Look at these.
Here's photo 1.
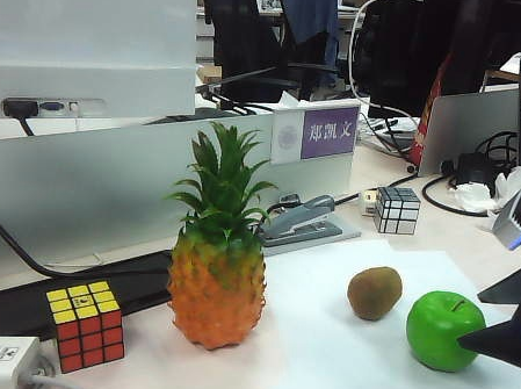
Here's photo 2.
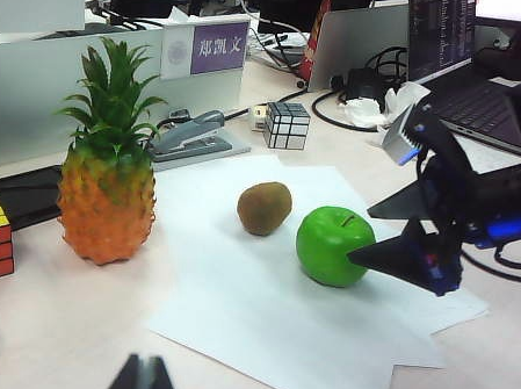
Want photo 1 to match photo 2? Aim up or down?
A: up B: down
B
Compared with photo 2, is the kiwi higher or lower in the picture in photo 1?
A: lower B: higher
A
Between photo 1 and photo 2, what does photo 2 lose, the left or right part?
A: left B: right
A
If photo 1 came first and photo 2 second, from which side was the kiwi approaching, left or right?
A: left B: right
B
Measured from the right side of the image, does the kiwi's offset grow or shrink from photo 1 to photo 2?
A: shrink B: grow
B
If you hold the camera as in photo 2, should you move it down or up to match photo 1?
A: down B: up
B
